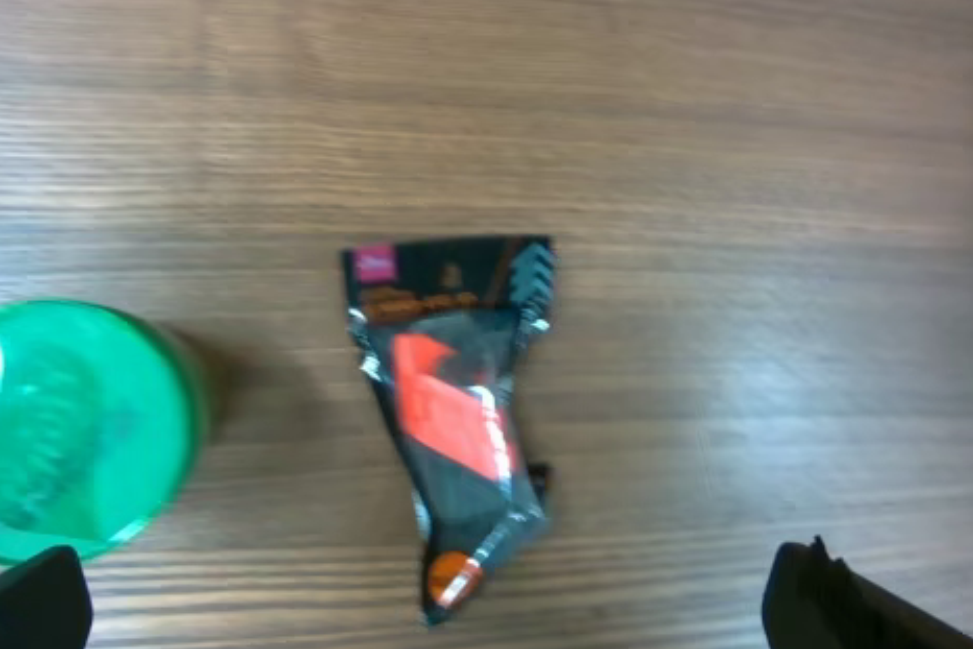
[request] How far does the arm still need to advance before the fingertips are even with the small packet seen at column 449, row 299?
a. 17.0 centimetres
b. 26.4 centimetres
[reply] a
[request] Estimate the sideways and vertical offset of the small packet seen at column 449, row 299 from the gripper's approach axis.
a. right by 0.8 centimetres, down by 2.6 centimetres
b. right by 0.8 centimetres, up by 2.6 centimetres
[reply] a
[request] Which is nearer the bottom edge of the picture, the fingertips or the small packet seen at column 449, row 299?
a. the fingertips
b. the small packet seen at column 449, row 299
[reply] a
